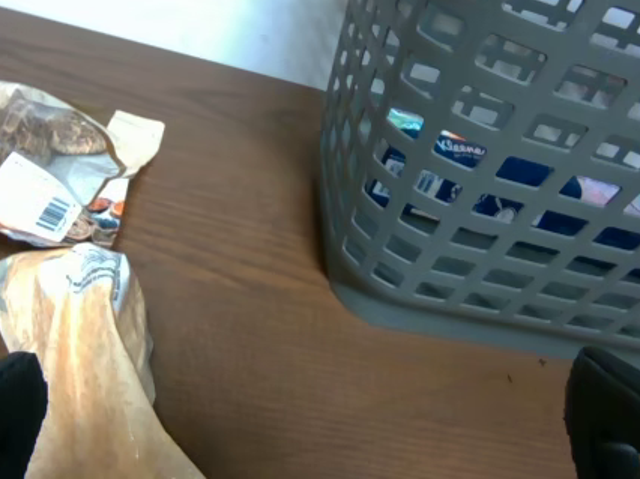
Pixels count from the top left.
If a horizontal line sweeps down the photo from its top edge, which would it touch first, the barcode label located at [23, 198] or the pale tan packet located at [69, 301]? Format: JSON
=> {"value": "the barcode label"}
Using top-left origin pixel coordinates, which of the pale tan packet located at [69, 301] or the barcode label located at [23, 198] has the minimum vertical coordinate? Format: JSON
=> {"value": "the barcode label"}
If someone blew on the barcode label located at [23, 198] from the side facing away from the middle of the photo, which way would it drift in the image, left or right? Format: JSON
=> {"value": "right"}
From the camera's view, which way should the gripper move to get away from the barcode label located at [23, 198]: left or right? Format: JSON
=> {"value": "right"}
